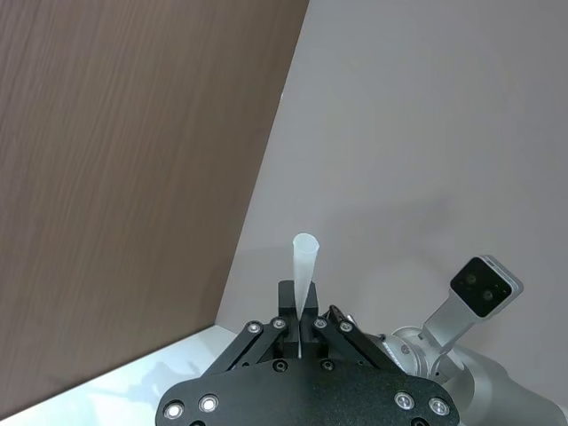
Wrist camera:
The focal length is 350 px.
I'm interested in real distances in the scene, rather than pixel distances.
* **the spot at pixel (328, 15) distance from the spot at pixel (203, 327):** 0.75 metres.
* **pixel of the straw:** (303, 267)
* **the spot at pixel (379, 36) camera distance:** 0.69 metres.
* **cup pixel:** Not in the image.
